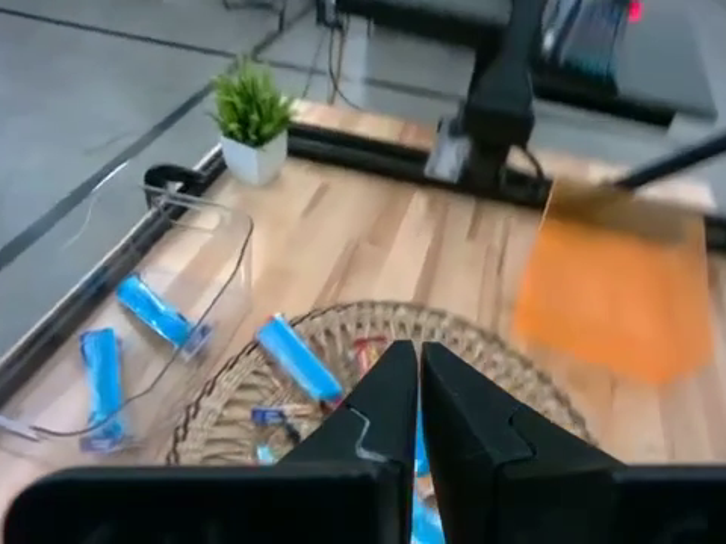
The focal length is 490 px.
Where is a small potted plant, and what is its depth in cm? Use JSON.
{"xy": [253, 115], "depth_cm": 61.4}
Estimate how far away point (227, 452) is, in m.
0.41
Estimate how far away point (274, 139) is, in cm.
65.4
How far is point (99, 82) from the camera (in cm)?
267.8
